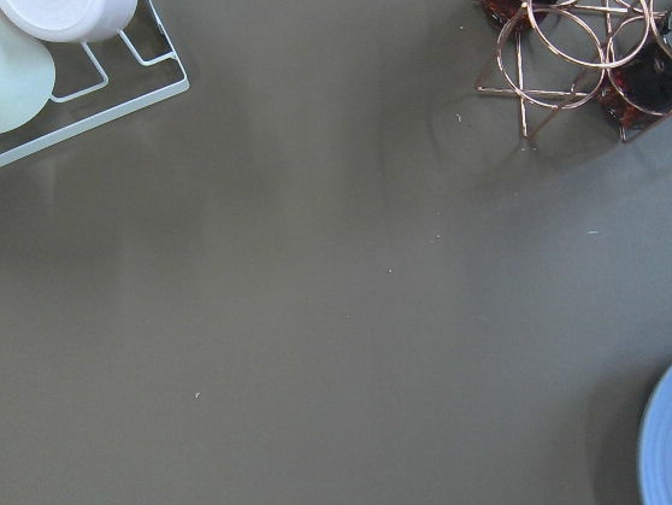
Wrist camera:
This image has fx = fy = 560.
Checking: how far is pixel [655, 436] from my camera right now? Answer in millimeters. 415 mm.
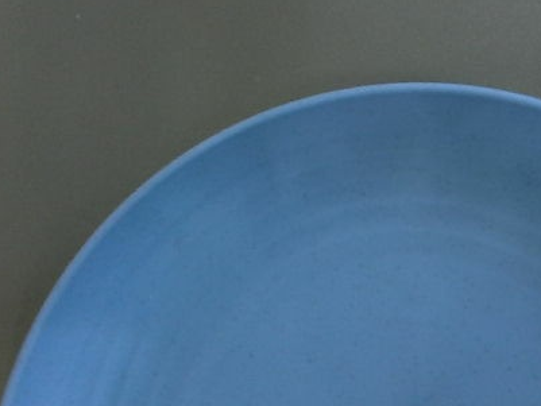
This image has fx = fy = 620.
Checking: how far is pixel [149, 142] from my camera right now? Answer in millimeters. 209 mm.
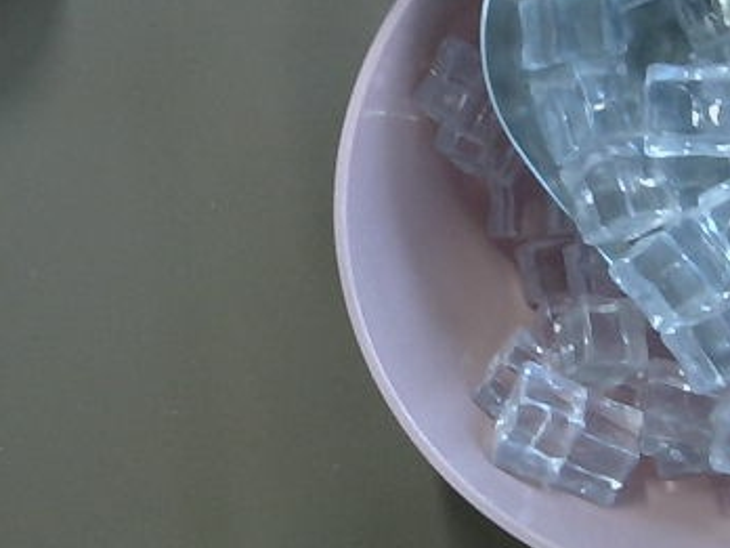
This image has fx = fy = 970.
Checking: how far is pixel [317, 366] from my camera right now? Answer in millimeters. 363 mm.
